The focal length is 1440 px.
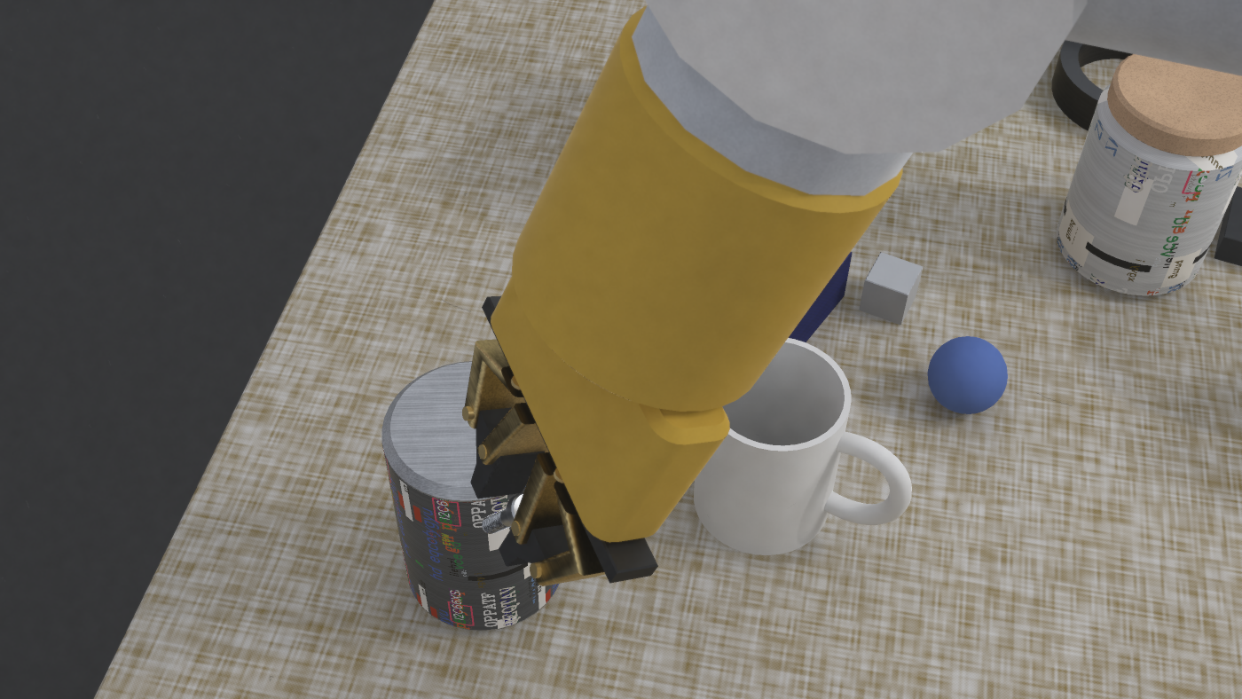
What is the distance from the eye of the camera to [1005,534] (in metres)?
0.693

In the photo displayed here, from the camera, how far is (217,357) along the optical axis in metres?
1.760

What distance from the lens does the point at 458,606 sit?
25.07 inches

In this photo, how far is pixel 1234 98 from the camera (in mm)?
729

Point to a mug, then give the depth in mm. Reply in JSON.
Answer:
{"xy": [795, 478], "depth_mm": 639}

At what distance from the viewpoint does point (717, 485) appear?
2.168ft

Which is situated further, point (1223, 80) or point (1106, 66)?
point (1106, 66)

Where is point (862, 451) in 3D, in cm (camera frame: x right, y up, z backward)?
(10.7, -4.5, -63.7)

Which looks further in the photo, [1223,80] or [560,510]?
[1223,80]

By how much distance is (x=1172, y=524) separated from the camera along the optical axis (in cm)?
69.8

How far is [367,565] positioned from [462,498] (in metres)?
0.126

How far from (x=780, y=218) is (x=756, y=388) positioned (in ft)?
1.236

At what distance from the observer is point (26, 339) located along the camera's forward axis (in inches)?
69.91

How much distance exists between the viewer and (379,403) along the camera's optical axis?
2.438 ft

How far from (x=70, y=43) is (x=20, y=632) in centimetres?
102.6

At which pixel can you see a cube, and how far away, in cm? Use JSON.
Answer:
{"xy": [890, 288], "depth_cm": 76.7}

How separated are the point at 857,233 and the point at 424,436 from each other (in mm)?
296

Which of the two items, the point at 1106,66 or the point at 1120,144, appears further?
the point at 1106,66

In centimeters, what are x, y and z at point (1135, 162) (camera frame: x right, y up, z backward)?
(26.2, 9.5, -73.3)
